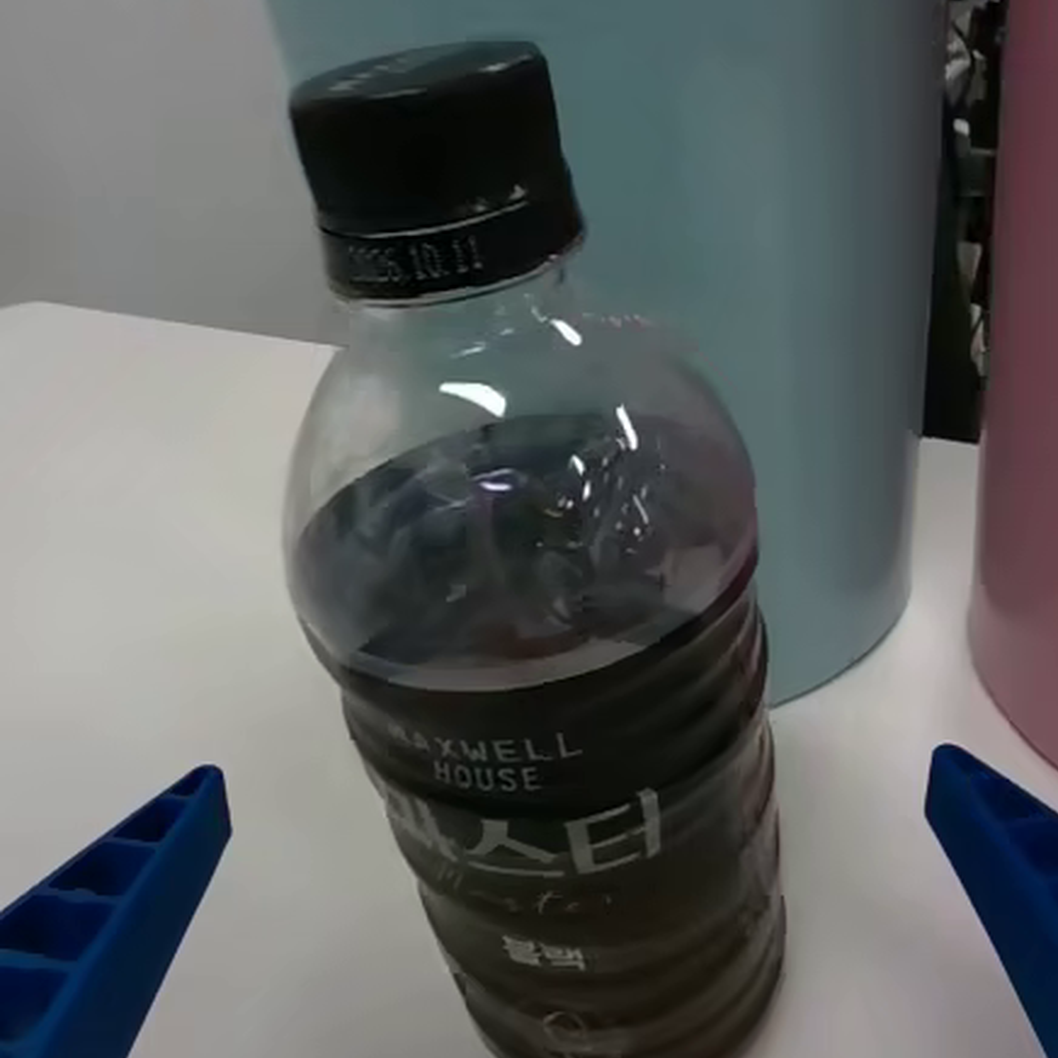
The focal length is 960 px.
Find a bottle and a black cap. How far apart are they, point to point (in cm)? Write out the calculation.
Bottle: pixel (527, 573), depth ≈ 11.1 cm
Black cap: pixel (406, 175), depth ≈ 9.9 cm
Offset across the image ≈ 4.4 cm
Depth offset = 11.1 - 9.9 = 1.2 cm
Total distance = sqrt(offset across the image^2 + depth offset^2) = sqrt(4.4^2 + 1.2^2) = 4.6 cm
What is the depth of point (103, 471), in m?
0.448
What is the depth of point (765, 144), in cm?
17.6
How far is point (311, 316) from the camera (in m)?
1.599
